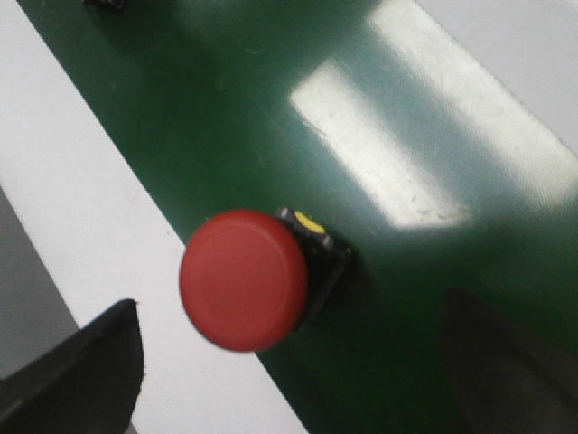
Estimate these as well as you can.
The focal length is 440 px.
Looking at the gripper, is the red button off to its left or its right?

Left

